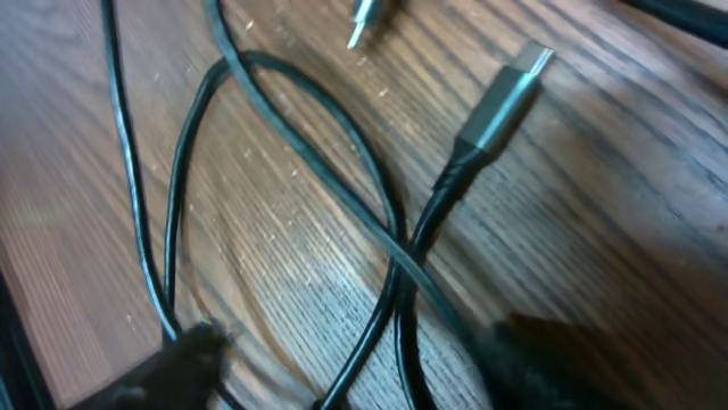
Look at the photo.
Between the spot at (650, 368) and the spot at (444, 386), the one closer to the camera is the spot at (650, 368).
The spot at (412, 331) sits 11.2 centimeters from the camera.
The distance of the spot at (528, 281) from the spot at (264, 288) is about 9.4 centimeters.
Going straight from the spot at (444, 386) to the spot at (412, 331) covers 1.8 centimeters.
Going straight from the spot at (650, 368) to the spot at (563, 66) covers 7.2 centimeters.
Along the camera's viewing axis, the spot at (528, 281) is 9.5 centimeters out.
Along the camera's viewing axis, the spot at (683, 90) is 7.7 centimeters out.
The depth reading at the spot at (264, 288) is 14.2 centimeters.
